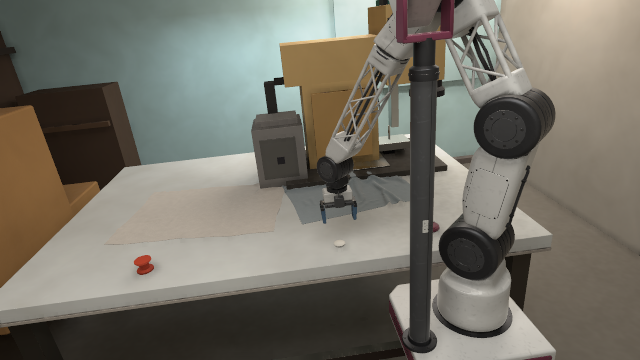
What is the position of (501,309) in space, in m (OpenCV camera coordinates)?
(0.475, 0.339, 1.014)

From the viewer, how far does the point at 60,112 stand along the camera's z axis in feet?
9.984

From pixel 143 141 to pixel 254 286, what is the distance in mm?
2808

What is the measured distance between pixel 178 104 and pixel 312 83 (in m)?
2.075

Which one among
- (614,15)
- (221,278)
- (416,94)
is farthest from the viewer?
(614,15)

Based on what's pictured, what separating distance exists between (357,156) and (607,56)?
1.768 m

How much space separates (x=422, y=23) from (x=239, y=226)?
1.093 metres

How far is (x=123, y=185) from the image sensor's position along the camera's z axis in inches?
83.77

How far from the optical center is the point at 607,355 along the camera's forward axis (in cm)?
173.7

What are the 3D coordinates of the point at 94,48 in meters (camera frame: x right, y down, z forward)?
(-1.897, -1.106, 3.258)

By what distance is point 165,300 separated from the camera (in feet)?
4.149

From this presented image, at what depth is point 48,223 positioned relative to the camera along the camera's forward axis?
1.933m

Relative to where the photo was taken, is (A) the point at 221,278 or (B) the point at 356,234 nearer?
(A) the point at 221,278

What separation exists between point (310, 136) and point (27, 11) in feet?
9.208

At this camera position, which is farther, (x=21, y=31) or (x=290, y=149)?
(x=21, y=31)

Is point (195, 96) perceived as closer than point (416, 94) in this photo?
No

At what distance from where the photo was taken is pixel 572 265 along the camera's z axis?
2332 mm

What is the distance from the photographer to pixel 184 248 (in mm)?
1459

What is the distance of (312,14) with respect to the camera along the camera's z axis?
10.959ft

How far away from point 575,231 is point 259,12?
295.0 cm

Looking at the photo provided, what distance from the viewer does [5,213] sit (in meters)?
1.657

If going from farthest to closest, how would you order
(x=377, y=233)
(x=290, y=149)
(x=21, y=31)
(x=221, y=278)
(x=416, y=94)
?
(x=21, y=31) > (x=290, y=149) > (x=377, y=233) > (x=221, y=278) > (x=416, y=94)

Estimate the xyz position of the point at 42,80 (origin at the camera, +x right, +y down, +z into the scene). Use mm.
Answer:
(-2370, -850, 3308)
